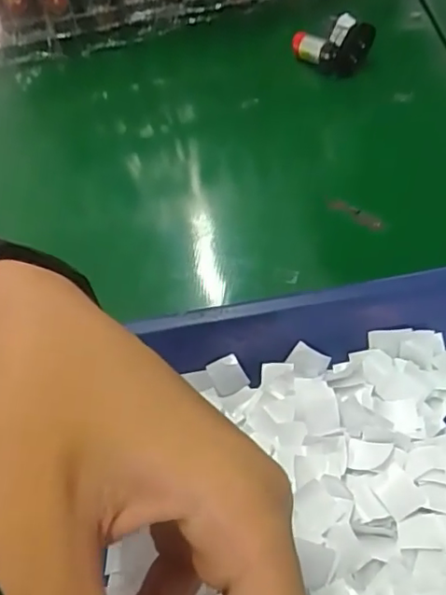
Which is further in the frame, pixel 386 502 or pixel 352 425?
pixel 352 425

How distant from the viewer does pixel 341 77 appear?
1.400 feet

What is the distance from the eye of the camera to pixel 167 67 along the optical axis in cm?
48.1

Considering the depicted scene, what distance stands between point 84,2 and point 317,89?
181mm

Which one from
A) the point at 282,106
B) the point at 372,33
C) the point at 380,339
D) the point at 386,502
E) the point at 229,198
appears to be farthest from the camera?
the point at 229,198

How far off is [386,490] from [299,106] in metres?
0.342

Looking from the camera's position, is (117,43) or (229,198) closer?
(117,43)

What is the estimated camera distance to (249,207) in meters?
0.826

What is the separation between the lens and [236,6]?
1.543ft

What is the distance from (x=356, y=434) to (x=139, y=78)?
357 millimetres

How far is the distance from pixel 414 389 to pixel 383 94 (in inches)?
10.60

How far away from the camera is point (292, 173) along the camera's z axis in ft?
2.596

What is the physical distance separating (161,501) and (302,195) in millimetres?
740

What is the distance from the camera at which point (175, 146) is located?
0.528 meters

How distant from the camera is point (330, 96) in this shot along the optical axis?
1.466 feet

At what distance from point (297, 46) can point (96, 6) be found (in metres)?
0.154

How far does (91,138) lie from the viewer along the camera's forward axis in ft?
1.726

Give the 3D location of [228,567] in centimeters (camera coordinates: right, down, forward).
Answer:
(0.1, 5.8, 11.4)

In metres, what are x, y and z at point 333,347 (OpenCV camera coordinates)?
(0.052, 0.024, 0.264)

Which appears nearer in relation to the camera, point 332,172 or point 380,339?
point 380,339

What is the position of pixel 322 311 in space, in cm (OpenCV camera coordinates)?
(4.6, 0.7, 26.1)

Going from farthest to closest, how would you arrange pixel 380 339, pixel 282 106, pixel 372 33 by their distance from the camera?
1. pixel 282 106
2. pixel 372 33
3. pixel 380 339

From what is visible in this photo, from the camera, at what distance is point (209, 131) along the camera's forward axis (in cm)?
51.0
